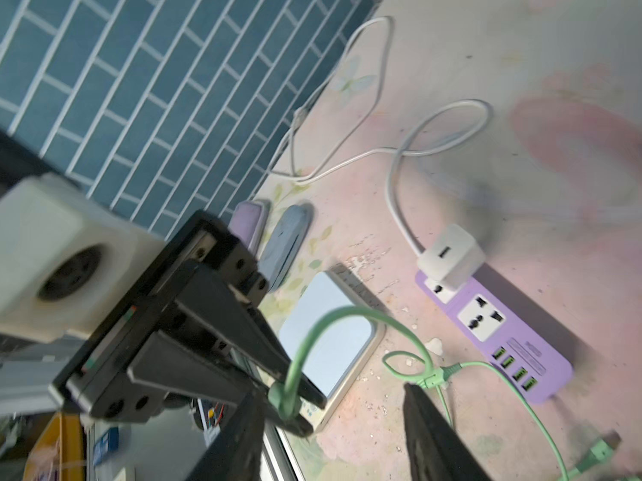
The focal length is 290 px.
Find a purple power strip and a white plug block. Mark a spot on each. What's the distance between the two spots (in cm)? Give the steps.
Purple power strip: pixel (500, 335), depth ≈ 28.4 cm
White plug block: pixel (449, 261), depth ≈ 28.0 cm
Offset in the image plane ≈ 8.5 cm
Depth offset = 28.4 - 28.0 = 0.4 cm
Straight-line distance = √(offset in the image plane² + depth offset²) = √(8.5² + 0.4²) = 8.5 cm
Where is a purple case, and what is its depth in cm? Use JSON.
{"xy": [249, 219], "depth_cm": 60.5}
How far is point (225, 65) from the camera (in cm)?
57.3
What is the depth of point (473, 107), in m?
0.412
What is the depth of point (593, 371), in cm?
26.1
